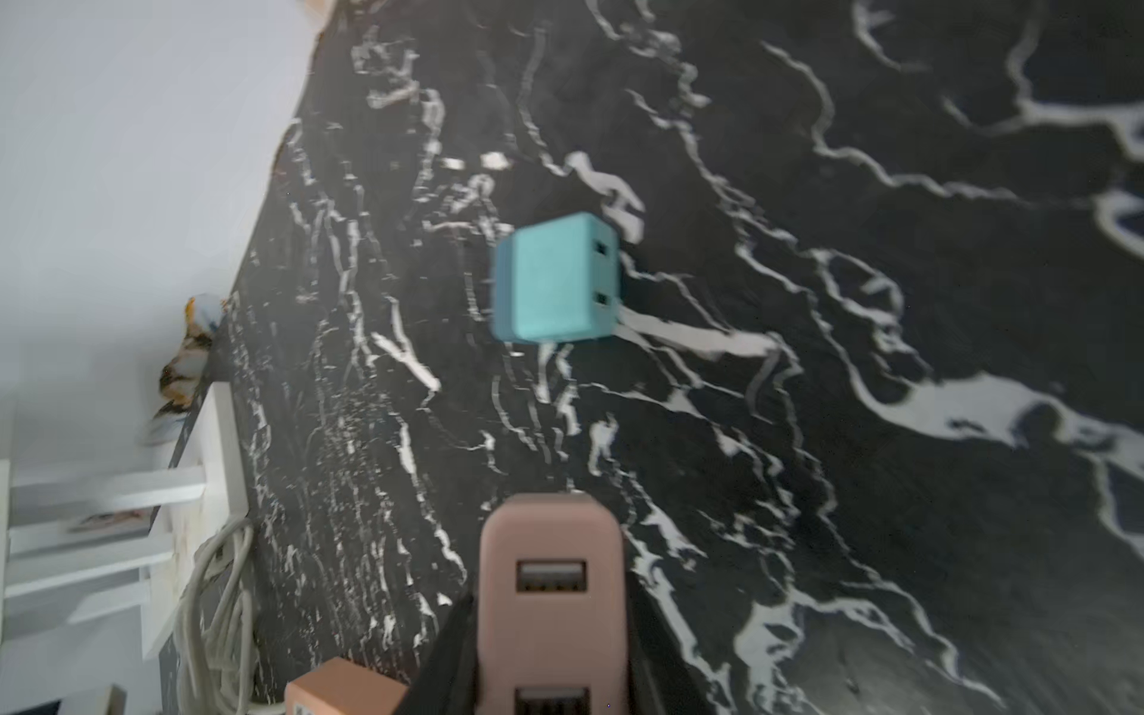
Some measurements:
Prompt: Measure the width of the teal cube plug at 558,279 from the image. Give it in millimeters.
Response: 52

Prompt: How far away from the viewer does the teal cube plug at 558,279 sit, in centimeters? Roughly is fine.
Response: 15

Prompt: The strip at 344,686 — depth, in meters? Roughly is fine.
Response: 0.24

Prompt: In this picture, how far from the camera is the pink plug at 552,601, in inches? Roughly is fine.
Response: 3

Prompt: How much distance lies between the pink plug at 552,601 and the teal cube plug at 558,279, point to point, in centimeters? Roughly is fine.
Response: 10

